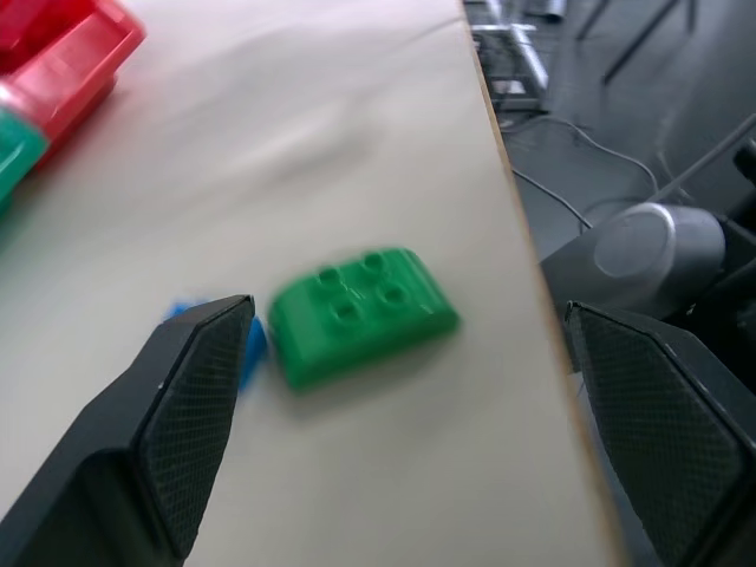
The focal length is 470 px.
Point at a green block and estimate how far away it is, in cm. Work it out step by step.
Position in the image: (369, 307)
Edge pixels: (276, 343), (433, 281)
Span in the image = sqrt((433 - 276)**2 + (343 - 281)**2) = 169 px
Real span ~ 5.7 cm
Distance from the camera = focal length * real span / span in the image = 470 * 5.7 / 169 = 15.9 cm
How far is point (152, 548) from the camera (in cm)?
6.3
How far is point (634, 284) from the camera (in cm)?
38.4
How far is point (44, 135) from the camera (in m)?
0.225
